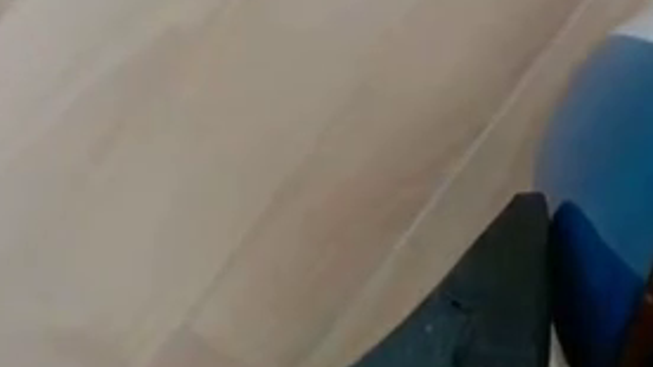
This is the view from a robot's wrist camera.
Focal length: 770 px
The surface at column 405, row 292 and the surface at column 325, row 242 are 27 millimeters apart.
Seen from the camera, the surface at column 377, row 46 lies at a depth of 228 millimeters.
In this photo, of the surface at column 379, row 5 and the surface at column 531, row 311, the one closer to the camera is the surface at column 531, row 311.
